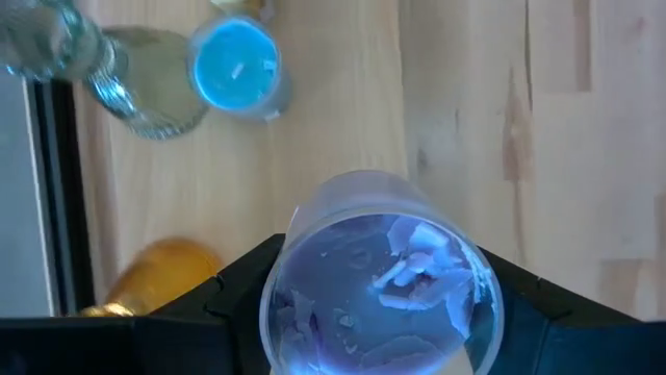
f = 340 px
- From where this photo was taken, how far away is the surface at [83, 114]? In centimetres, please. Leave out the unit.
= 26.9
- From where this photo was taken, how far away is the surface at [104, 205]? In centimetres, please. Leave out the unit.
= 27.3
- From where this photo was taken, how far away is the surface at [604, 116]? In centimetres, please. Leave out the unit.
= 24.9
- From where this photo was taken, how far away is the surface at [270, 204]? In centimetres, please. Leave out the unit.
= 22.2
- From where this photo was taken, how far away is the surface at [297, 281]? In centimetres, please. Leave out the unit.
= 7.5
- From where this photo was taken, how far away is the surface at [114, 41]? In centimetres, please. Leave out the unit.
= 16.6
